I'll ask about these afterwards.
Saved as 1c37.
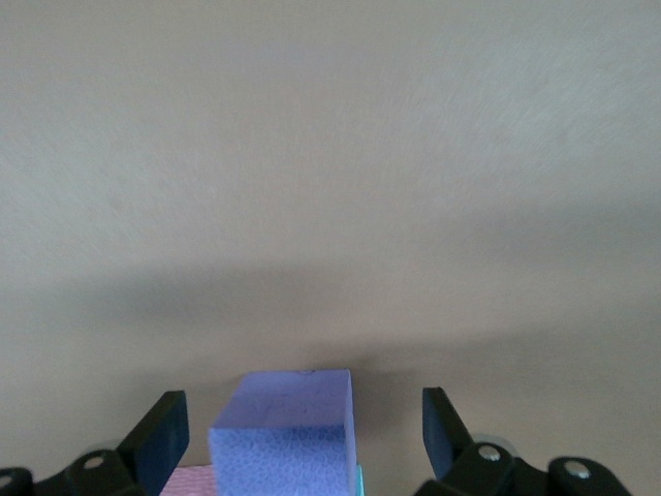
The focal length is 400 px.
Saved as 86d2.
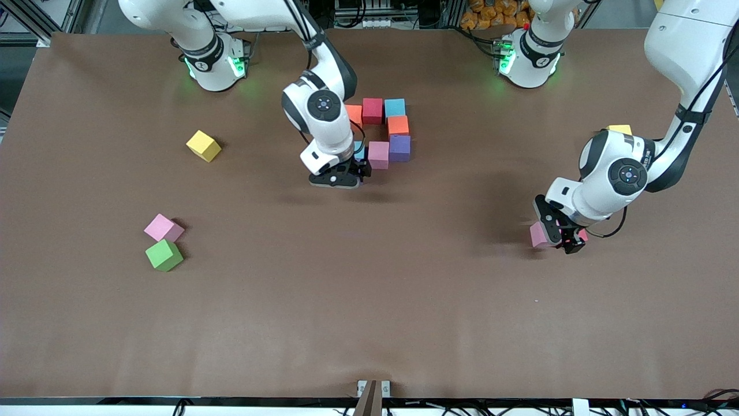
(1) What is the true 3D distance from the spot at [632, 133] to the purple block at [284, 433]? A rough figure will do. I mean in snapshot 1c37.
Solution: 21cm.
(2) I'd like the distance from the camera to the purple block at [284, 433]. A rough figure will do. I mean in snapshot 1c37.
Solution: 15cm.
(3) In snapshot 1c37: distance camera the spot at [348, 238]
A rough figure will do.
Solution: 21cm.
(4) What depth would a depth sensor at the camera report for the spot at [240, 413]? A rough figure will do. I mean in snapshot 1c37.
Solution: 17cm.
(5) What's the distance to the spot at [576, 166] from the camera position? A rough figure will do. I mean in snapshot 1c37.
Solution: 20cm.
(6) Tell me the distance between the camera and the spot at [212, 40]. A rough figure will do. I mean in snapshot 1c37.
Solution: 20cm.
